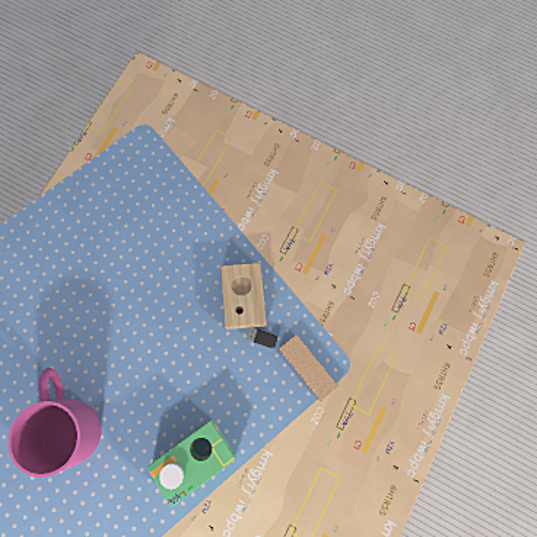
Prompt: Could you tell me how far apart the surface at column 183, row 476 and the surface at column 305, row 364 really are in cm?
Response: 19

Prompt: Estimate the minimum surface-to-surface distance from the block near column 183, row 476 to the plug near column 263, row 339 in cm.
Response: 10

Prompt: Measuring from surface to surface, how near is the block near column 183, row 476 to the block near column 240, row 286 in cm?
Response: 11

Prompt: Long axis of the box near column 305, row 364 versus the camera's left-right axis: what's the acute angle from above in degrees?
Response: 51

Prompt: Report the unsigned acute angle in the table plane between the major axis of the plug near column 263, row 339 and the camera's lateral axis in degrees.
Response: 18

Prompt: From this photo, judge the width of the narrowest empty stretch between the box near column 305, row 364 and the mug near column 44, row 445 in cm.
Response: 23

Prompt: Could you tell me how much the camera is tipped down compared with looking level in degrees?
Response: 77

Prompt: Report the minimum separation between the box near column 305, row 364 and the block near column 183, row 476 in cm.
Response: 11

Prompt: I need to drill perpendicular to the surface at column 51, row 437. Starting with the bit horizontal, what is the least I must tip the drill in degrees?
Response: 90

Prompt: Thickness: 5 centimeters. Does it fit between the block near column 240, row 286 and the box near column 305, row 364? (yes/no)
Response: no

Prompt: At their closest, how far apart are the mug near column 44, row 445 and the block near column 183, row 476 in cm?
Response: 7

